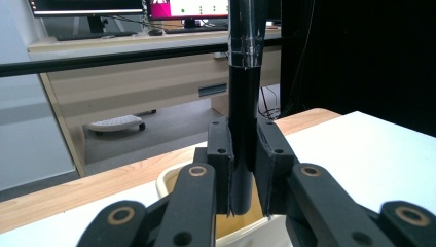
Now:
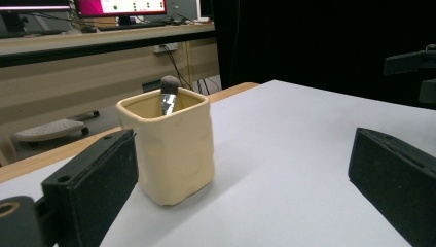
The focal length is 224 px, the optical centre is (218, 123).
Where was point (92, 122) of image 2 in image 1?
[148, 119]
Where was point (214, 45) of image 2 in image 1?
[278, 53]
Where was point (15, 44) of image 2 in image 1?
[93, 46]
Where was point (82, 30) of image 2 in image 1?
[150, 32]
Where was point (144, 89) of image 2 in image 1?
[200, 93]
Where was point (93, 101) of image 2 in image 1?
[152, 101]
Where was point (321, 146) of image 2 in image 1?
out of view
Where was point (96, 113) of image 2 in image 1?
[153, 111]
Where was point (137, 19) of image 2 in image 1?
[201, 21]
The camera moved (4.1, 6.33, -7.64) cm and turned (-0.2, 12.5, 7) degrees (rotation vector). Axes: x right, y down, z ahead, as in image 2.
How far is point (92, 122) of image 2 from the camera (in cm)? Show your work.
Match in image 1: (148, 119)
Lens distortion: small
Corrected for the turn = (148, 119) rotated by (0.2, -12.5, -7) degrees = (90, 130)
Shift in y = 130 - 122 = 8 px, too small to triangulate
Depth by eye: about 192.5 cm
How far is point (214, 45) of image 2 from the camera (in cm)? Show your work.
Match in image 1: (278, 53)
Lens distortion: small
Corrected for the turn = (278, 53) rotated by (0.2, -12.5, -7) degrees = (219, 51)
Shift in y = 51 - 45 = 6 px, too small to triangulate
Depth by eye: about 172.7 cm
